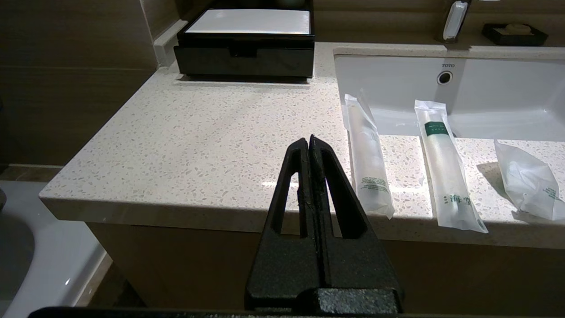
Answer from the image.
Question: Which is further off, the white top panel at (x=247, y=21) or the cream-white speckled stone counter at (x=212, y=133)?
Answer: The white top panel is deeper.

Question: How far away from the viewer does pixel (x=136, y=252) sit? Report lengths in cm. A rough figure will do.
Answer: Roughly 38 centimetres from the viewpoint.

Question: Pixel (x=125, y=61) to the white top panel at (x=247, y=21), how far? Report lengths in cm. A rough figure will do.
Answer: The distance is about 23 centimetres.

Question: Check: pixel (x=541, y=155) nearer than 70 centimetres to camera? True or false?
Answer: True

